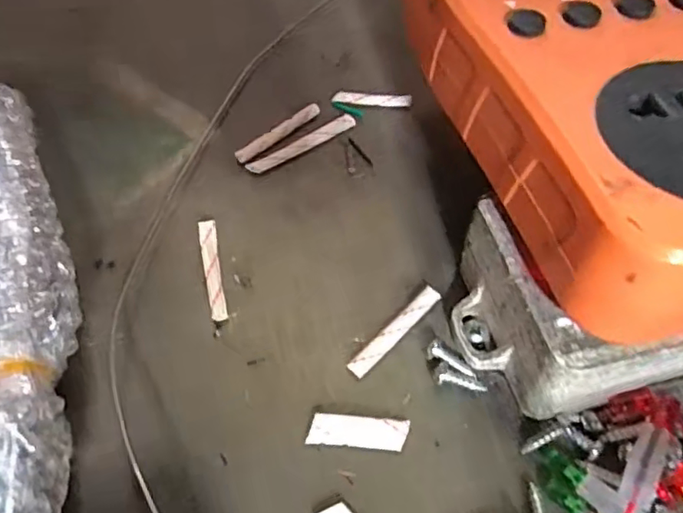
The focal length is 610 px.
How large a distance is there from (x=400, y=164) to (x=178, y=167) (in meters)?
0.074

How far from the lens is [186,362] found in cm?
16.5

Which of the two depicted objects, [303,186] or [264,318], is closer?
[264,318]

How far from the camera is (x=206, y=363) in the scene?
0.164 metres

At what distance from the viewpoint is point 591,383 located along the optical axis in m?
0.137

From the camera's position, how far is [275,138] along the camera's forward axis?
209 millimetres

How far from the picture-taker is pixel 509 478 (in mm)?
149

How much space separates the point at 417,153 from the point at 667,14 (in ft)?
0.286

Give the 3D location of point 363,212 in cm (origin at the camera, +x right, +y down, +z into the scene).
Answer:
(0.7, -1.4, 19.6)

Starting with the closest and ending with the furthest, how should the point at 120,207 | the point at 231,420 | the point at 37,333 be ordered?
the point at 37,333 → the point at 231,420 → the point at 120,207

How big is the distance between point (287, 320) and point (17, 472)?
7.6 centimetres

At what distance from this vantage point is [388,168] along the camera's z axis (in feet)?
0.679

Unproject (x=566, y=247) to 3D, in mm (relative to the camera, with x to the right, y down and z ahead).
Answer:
(45, -2, 121)

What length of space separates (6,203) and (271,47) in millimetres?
120

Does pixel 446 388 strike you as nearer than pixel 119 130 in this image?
Yes

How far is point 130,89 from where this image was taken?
22.5 cm

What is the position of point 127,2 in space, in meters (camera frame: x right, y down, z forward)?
(-0.089, -0.106, 0.256)

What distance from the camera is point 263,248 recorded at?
18.5 centimetres

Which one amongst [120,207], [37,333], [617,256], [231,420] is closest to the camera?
[617,256]

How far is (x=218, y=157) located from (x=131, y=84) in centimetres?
5.2

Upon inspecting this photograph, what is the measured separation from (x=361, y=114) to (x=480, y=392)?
10.9 cm

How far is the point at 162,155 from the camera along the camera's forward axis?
205mm

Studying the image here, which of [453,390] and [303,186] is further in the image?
[303,186]
